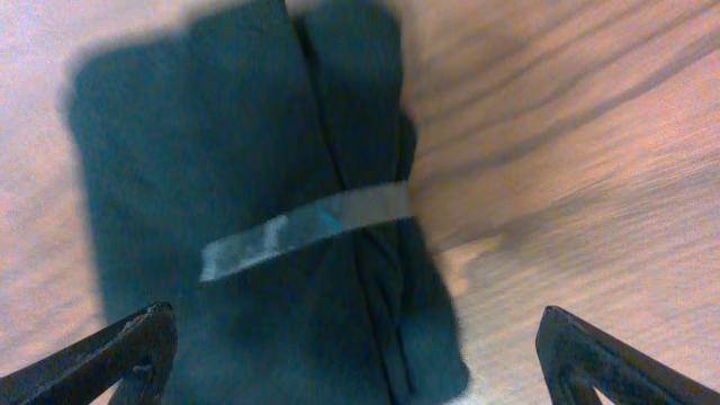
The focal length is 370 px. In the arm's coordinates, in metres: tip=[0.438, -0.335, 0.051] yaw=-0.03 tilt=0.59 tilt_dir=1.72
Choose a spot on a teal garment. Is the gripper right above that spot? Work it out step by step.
Teal garment: pixel (236, 118)
Going straight down, the gripper lands at: (370, 310)
Gap right in the picture ≈ -0.058 m
Gap up in the picture ≈ 0.078 m
Picture right, in the arm's axes = (cos(yaw), sin(yaw)) = (cos(-0.03), sin(-0.03)) = (1.000, -0.030)
Picture up, in the arm's axes = (-sin(yaw), cos(yaw)) = (0.030, 1.000)
Move = gap right · picture right + gap up · picture up = -0.058 · (1.000, -0.030) + 0.078 · (0.030, 1.000) = (-0.056, 0.080) m
Target = tip + move = (0.438, -0.335) + (-0.056, 0.080) = (0.382, -0.255) m
Length of the move = √((-0.056)² + 0.080²) = 0.098 m
Lined up (within 0.02 m)? 0.098 ≥ 0.02, so no
